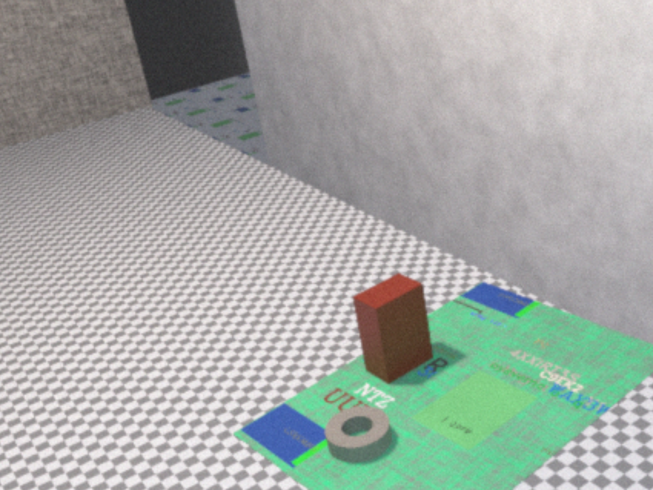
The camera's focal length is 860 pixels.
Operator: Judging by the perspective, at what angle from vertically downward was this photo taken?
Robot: 65°
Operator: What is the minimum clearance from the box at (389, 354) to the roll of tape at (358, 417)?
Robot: 6.3 centimeters
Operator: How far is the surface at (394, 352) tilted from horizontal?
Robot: 90°
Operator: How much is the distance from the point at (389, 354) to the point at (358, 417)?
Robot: 8.9 centimeters
